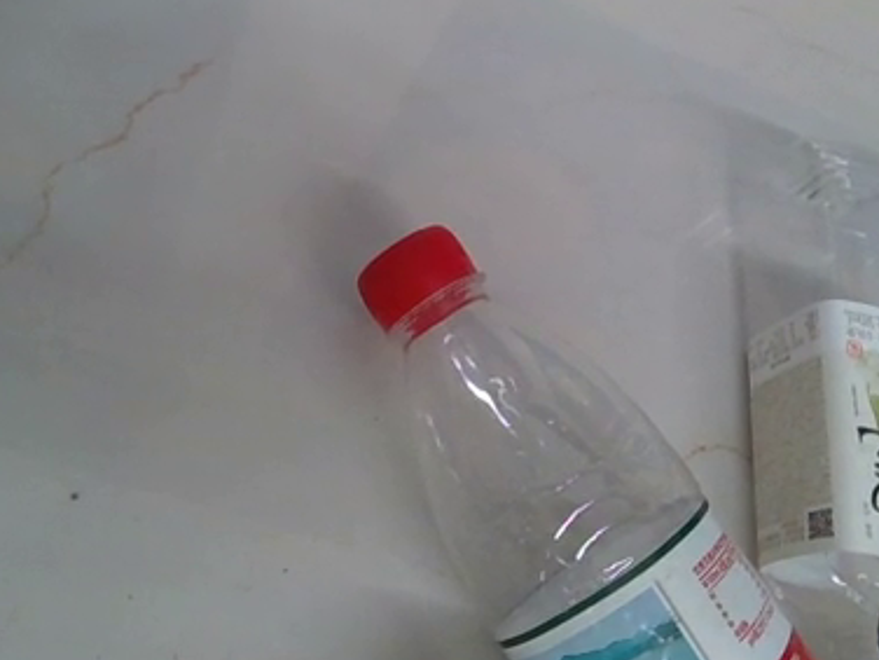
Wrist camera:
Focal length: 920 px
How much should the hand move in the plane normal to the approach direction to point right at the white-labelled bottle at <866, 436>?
Go 13.3 centimetres right and 9.6 centimetres down.
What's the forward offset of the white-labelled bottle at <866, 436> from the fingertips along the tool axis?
Approx. 15.3 centimetres.
